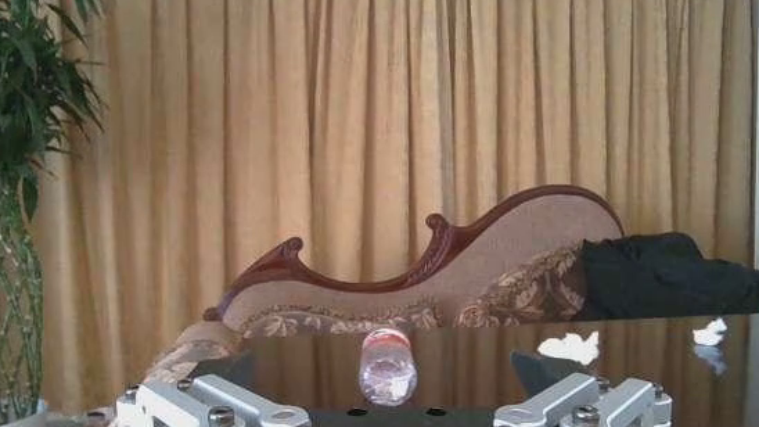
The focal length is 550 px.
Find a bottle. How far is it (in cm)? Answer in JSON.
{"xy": [387, 366], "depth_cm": 61.5}
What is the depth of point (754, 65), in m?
2.855
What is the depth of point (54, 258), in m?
2.450
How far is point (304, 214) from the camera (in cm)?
256.3
